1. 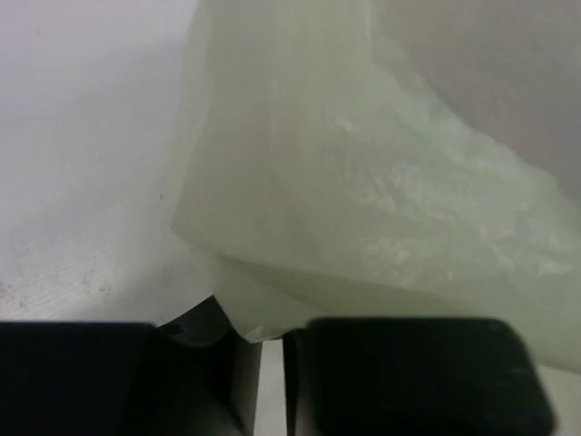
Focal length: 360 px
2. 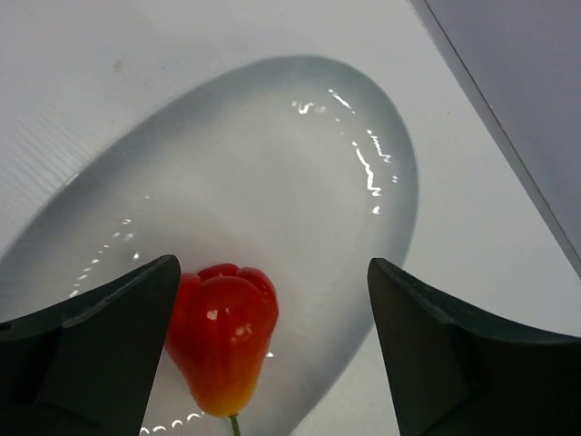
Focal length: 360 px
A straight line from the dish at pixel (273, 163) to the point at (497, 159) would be 0.279 m long.
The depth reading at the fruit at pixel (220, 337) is 0.163 m.
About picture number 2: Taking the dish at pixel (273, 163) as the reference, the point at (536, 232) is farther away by 0.174 m.
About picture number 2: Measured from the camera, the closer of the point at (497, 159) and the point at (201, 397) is the point at (201, 397).
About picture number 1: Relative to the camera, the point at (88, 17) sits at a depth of 0.254 m.
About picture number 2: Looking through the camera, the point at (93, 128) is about 0.194 m away.
